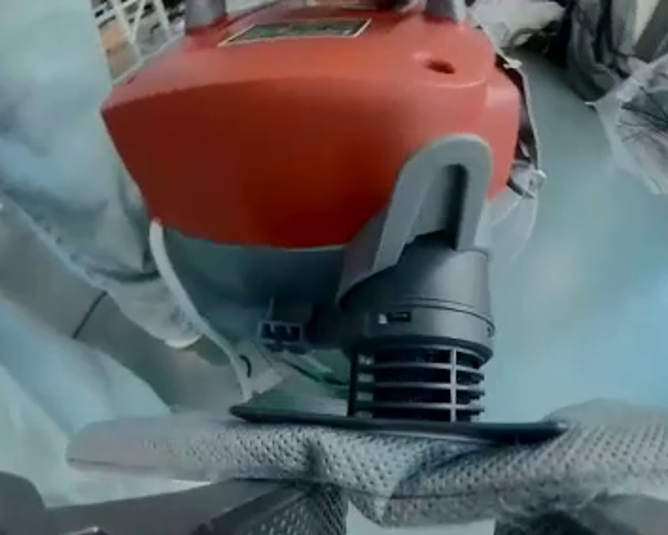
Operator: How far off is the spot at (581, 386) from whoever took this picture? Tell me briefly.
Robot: Measured from the camera, the spot at (581, 386) is 37.9 centimeters away.
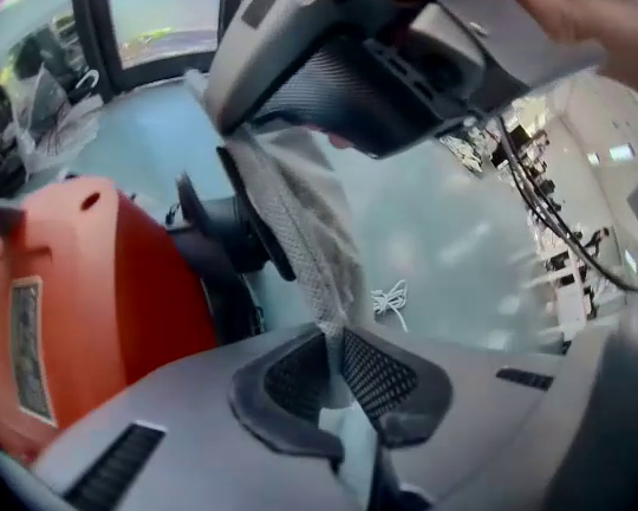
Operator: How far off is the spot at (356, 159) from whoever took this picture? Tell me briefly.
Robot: Measured from the camera, the spot at (356, 159) is 72.3 centimeters away.
